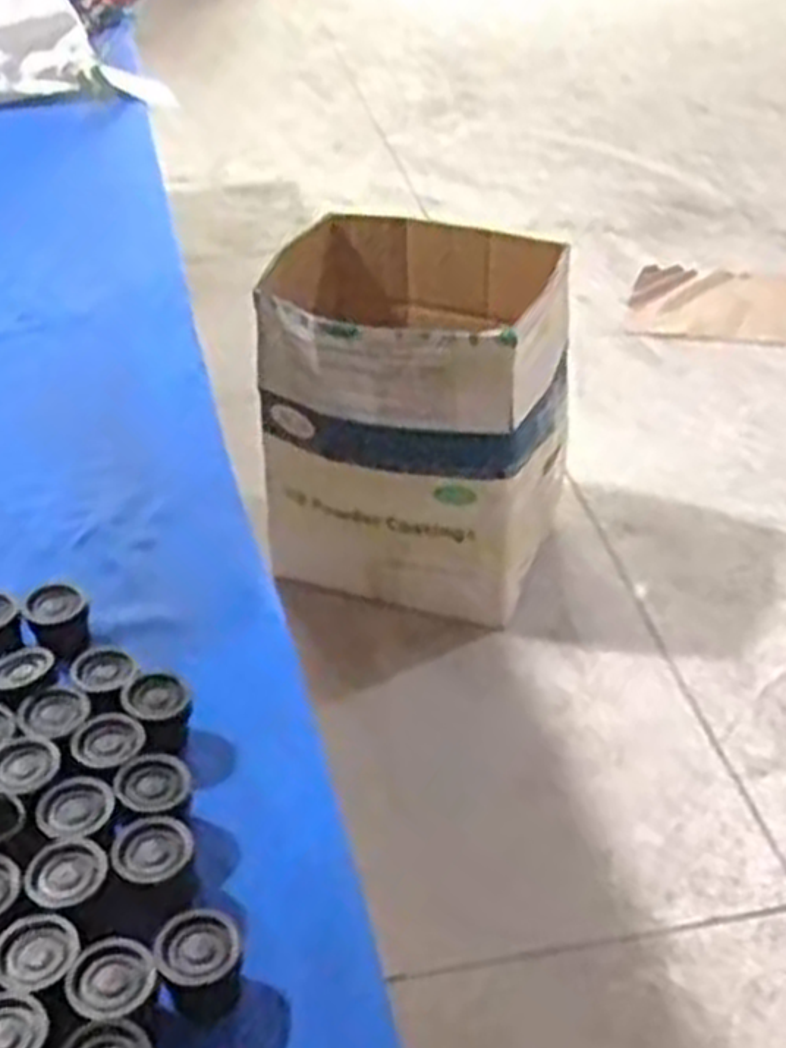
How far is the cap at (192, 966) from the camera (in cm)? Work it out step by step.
Edge pixels: (197, 908), (197, 1023)
Real size ≈ 4.9 cm
Size in pixels = 1023 - 908 = 115 px
Focal length ≈ 1160 px
Depth = focal length · real size / size in pixels = 1160 · 4.9 / 115 = 49.4 cm
